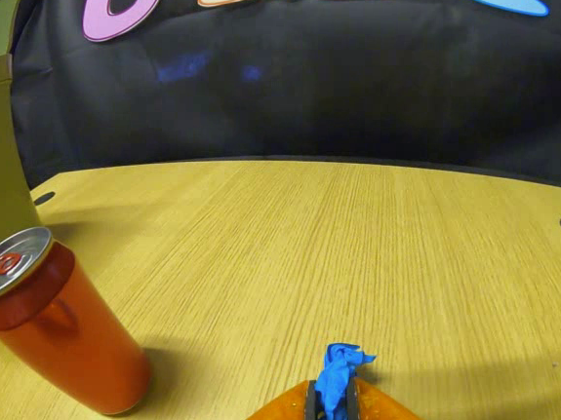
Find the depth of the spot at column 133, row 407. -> approx. 0.136 meters
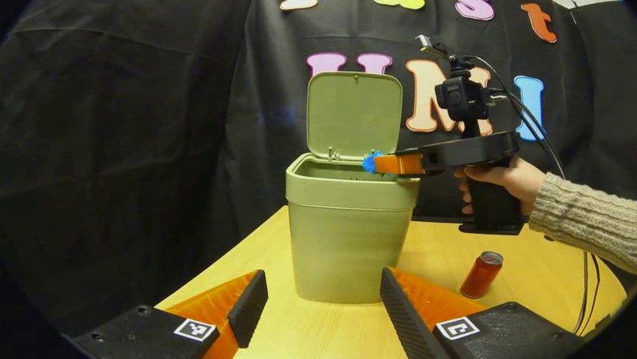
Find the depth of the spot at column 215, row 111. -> approx. 0.793 meters
